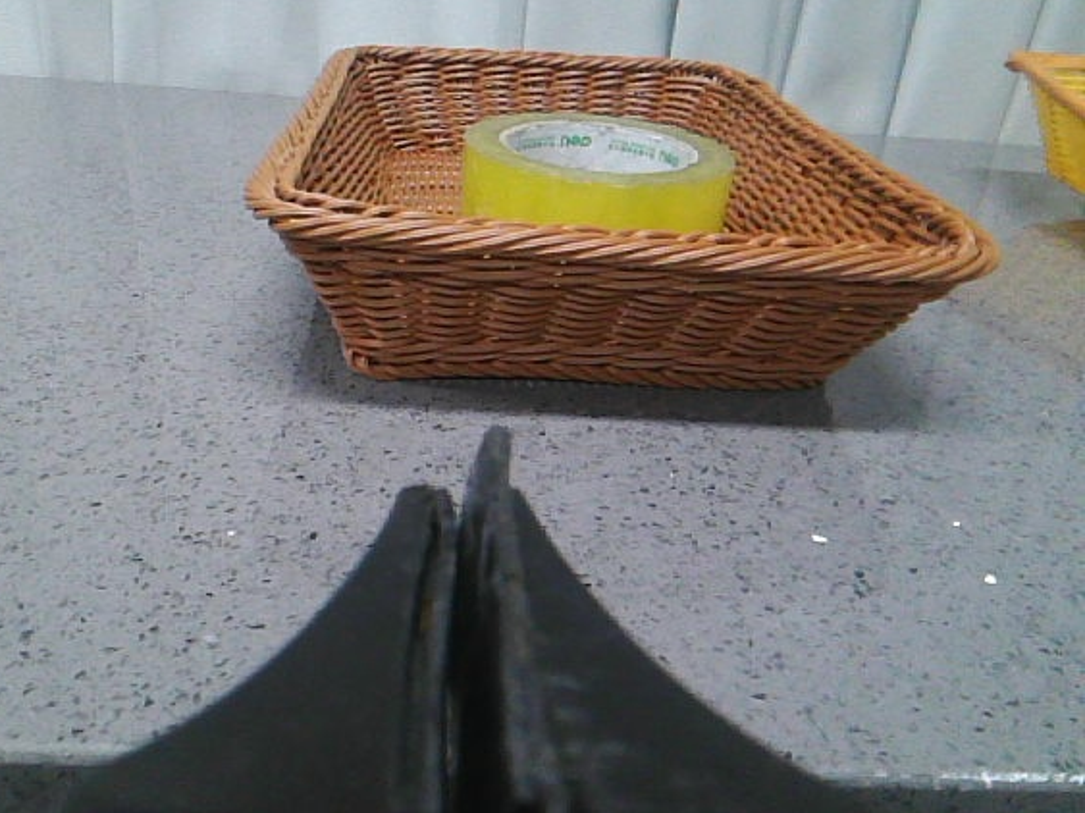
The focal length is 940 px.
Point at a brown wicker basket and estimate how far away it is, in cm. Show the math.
Pixel: (430, 289)
Opposite edges: (251, 208), (979, 228)
Apparent size = √((979 − 251)² + (228 − 208)²) = 728 px
Actual size ≈ 23.2 cm
Depth = focal length × actual size / apparent size = 940 × 23.2 / 728 = 30.0 cm
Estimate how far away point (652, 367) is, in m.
0.324
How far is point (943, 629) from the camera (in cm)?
23.1
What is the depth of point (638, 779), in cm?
6.1
